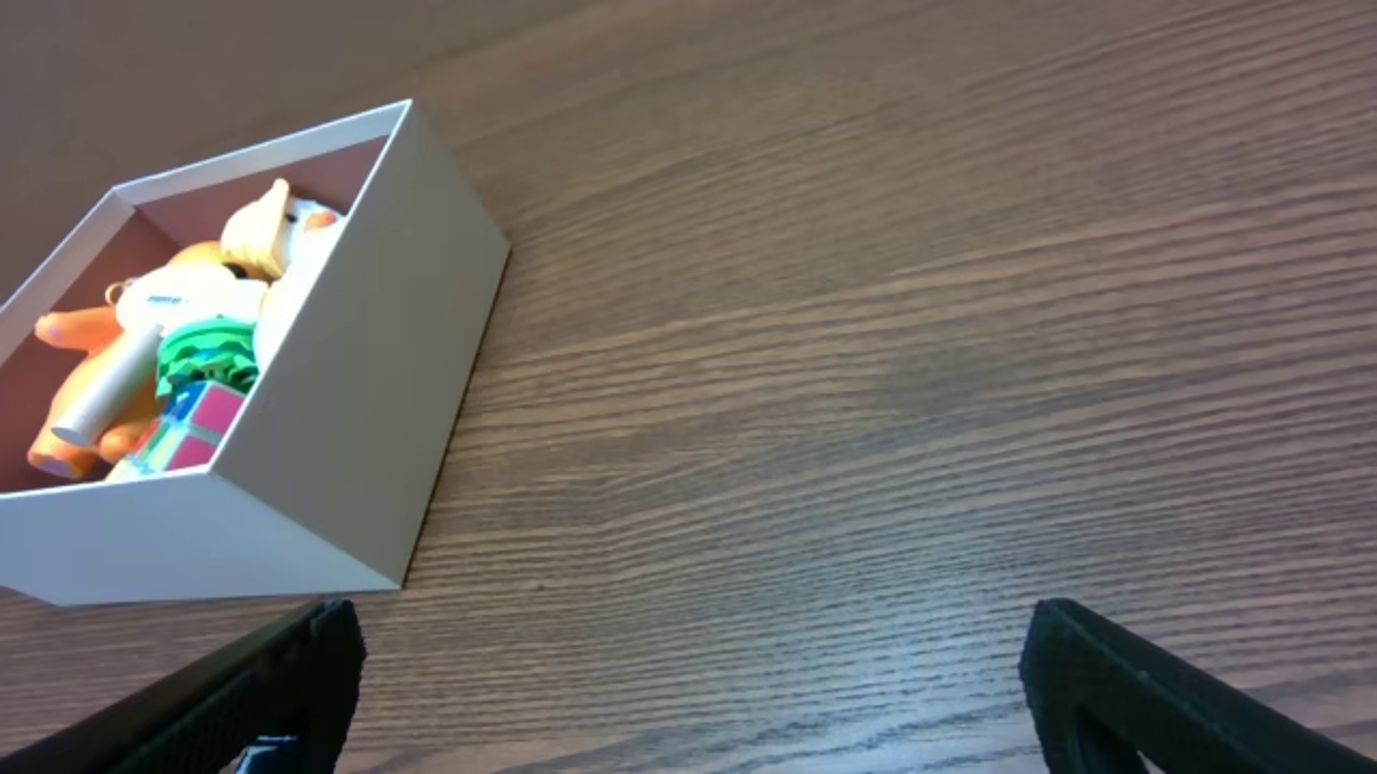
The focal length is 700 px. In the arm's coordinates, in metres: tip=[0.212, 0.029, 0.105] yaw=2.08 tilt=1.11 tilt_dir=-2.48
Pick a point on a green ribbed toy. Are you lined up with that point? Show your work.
Green ribbed toy: at (207, 347)
Where the gripper would land if lowered vertically: below the image
Gap right in the image ≈ -0.229 m
Gap up in the image ≈ 0.159 m
Image right, in the arm's axes = (cos(yaw), sin(yaw)) = (cos(2.08), sin(2.08)) = (-0.487, 0.873)
Image up, in the arm's axes = (-sin(yaw), cos(yaw)) = (-0.873, -0.487)
Move = gap right * image right + gap up * image up = -0.229 * (-0.487, 0.873) + 0.159 * (-0.873, -0.487) = (-0.027, -0.277) m
Goal = tip + move = (0.212, 0.029) + (-0.027, -0.277) = (0.185, -0.248) m
Length of the move = sqrt((-0.027)^2 + (-0.277)^2) = 0.278 m
Lined up (within 0.02 m)? 0.278 >= 0.02, so no
